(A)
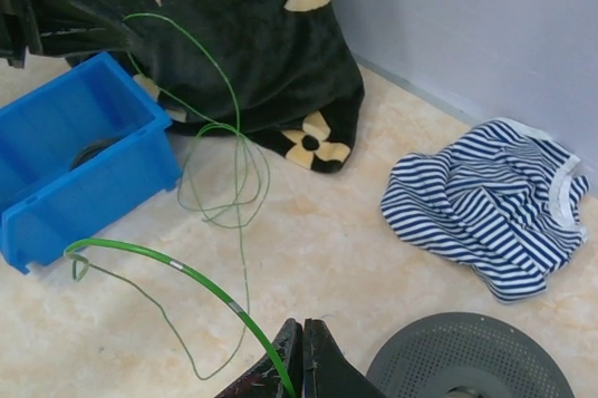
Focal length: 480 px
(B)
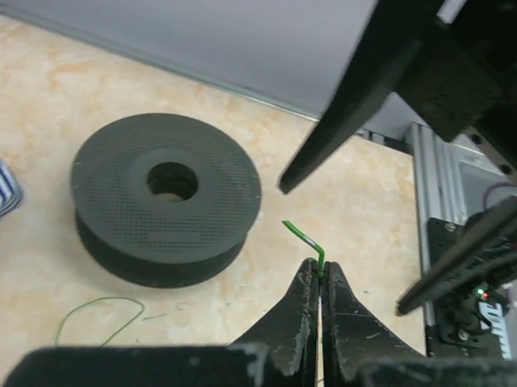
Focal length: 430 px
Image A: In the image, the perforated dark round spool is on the right.
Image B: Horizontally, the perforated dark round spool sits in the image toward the left.
